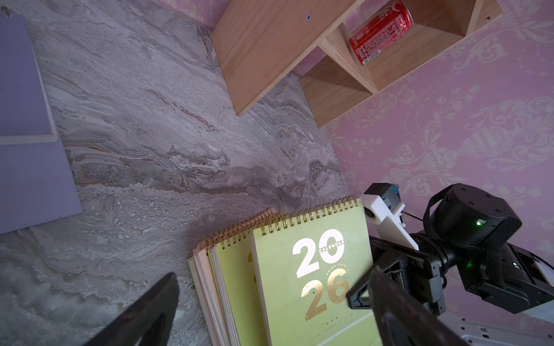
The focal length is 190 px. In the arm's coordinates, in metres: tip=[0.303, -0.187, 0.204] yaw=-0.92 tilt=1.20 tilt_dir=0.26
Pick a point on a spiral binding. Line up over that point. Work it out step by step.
Spiral binding: pixel (287, 219)
Spot straight below the gripper: (150, 292)
Gap right in the picture ≈ 0.070 m
Gap up in the picture ≈ 0.059 m
Picture right, in the arm's axes = (cos(yaw), sin(yaw)) = (cos(-0.92), sin(-0.92)) = (0.606, -0.796)
Picture up, in the arm's axes = (-sin(yaw), cos(yaw)) = (0.796, 0.606)
Move = gap right * picture right + gap up * picture up = 0.070 * (0.606, -0.796) + 0.059 * (0.796, 0.606) = (0.089, -0.020) m
Goal = tip + move = (0.303, -0.187) + (0.089, -0.020) = (0.392, -0.207) m
Length of the move = sqrt(0.089^2 + (-0.020)^2) = 0.091 m
Lined up already (within 0.02 m)? 0.091 >= 0.02, so no
